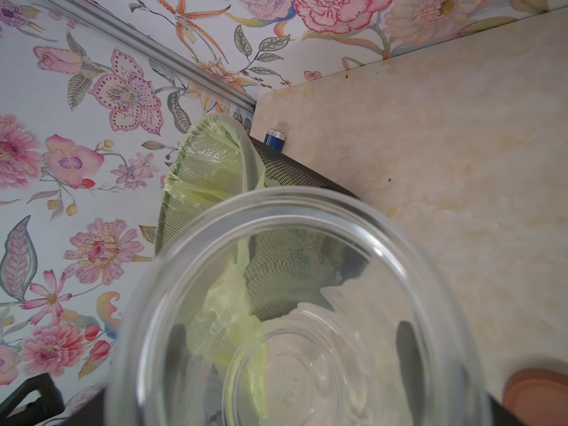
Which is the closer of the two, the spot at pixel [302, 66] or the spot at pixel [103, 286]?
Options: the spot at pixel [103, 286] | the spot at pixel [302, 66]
the spot at pixel [302, 66]
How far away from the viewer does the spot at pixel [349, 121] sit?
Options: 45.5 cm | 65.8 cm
45.5 cm
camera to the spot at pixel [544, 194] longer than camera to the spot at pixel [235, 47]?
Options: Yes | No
No
